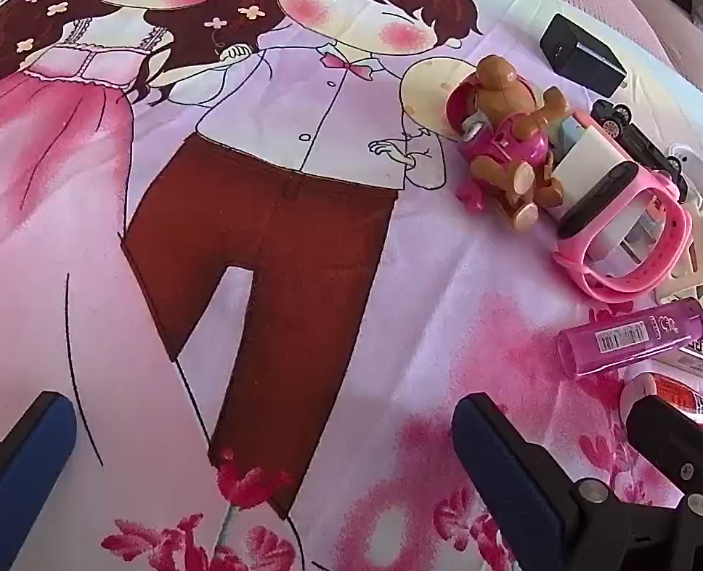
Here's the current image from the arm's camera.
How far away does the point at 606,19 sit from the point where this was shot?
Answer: About 15.2 in.
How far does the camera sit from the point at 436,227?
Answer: The camera is 6.4 in from the point at 436,227.
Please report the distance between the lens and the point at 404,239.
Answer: It's roughly 6.1 in from the lens.
